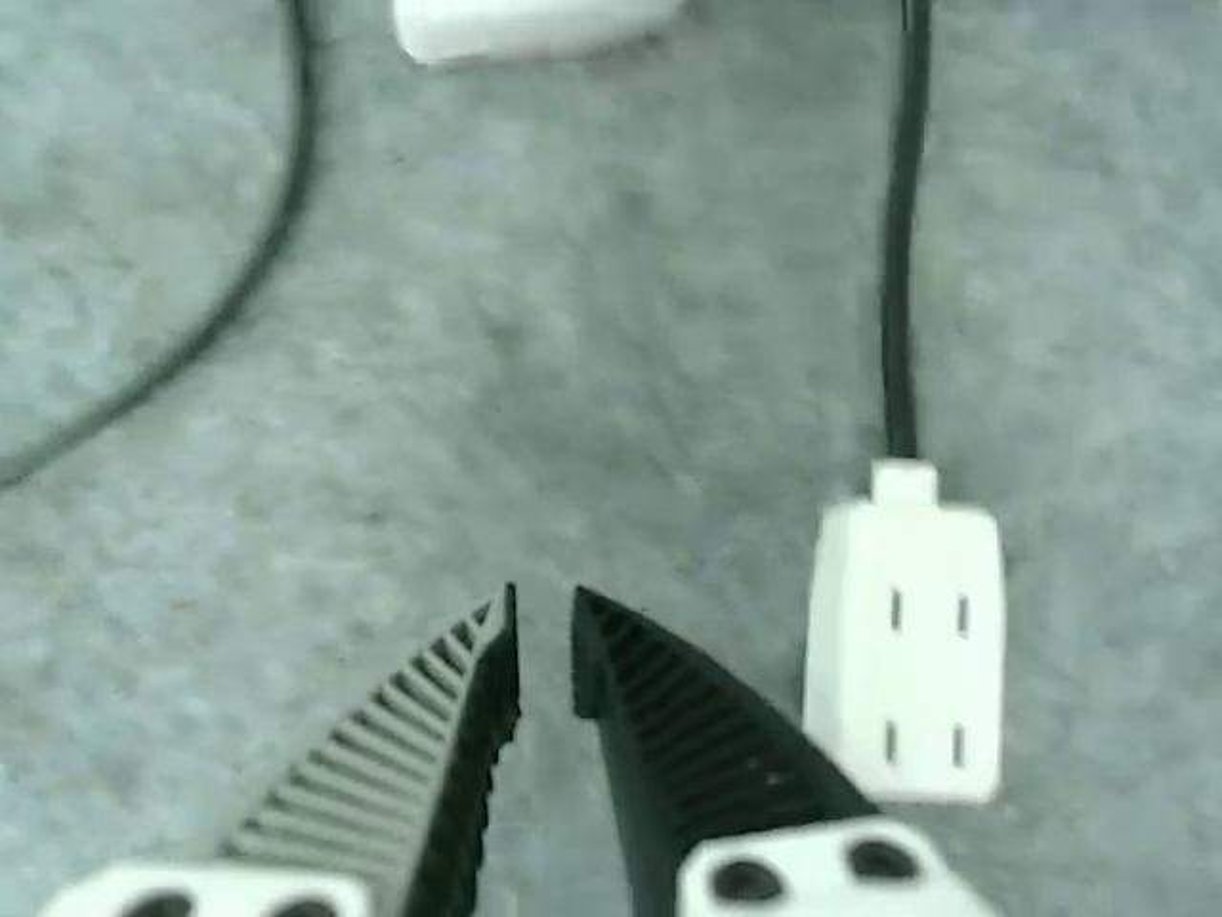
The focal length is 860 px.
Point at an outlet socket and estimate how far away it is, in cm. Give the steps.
Pixel: (905, 650)
Opposite edges: (900, 800), (910, 460)
Span in the image = sqrt((910 - 900)^2 + (800 - 460)^2) = 340 px
Physical span ≈ 6.1 cm
Distance from the camera = focal length * physical span / span in the image = 860 * 6.1 / 340 = 15.4 cm
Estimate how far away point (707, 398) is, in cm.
15.9
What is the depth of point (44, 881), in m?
0.151
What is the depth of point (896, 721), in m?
0.151
